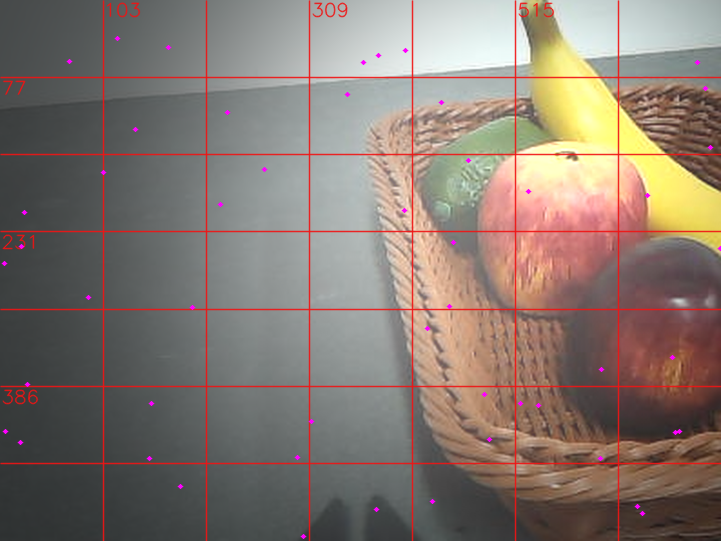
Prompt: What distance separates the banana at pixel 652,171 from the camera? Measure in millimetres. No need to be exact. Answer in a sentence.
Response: The distance from the camera to the banana at pixel 652,171 comes out to 375mm.

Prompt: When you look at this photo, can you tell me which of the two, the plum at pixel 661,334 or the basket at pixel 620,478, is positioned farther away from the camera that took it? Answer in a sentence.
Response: Between the plum at pixel 661,334 and the basket at pixel 620,478, the more distant from the lens is the plum.

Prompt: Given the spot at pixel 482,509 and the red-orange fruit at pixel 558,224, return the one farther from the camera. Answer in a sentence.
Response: Ranking the spot at pixel 482,509 and the red-orange fruit at pixel 558,224 by depth, the farther comes out as the red-orange fruit at pixel 558,224.

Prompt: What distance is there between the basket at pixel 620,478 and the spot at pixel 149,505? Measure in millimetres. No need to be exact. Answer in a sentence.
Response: As the crow flies, the basket at pixel 620,478 to the spot at pixel 149,505 is 163mm.

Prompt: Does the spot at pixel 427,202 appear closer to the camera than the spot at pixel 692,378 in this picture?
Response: no

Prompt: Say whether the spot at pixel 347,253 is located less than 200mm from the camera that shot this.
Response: no

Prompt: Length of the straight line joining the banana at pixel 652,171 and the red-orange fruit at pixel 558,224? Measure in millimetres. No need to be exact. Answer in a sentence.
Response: The vector from the banana at pixel 652,171 to the red-orange fruit at pixel 558,224 has a length of 79mm.

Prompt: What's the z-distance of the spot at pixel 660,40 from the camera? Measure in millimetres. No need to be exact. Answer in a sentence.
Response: As far as I can tell, the spot at pixel 660,40 is 733mm from the camera.

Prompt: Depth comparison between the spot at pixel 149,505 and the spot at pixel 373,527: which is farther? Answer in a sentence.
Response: In this photo, of the spot at pixel 149,505 and the spot at pixel 373,527, the more distant one is the spot at pixel 149,505.

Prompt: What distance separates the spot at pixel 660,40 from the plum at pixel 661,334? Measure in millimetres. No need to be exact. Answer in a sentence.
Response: The distance of the spot at pixel 660,40 from the plum at pixel 661,334 is about 543mm.

